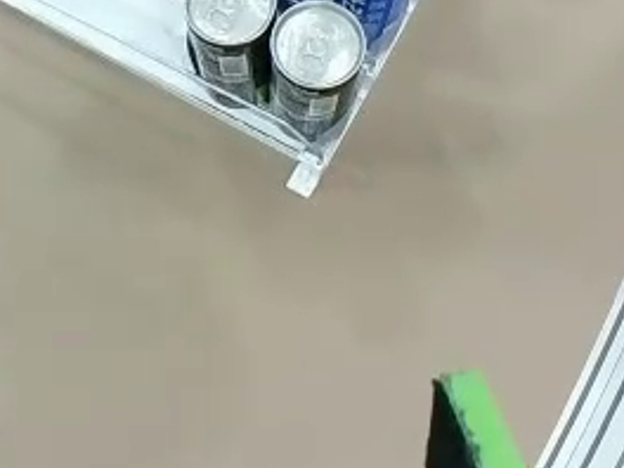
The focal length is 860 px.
Input: please estimate depth for the spot at pixel (556, 67)
Output: approximately 23.3 inches
Input: I want to know how far the spot at pixel (622, 95) is from the spot at pixel (192, 258).
Output: approximately 12.9 inches
Input: How far off is the spot at pixel (147, 348) from whoever took this picture?
Output: approximately 21.3 inches
Input: Checking: how far is the spot at pixel (192, 258) from my camera right now?
Output: approximately 21.8 inches
Input: If you measured straight from the spot at pixel (48, 228) to the spot at pixel (147, 348) with a ruler, what would you get?
Output: approximately 4.1 inches
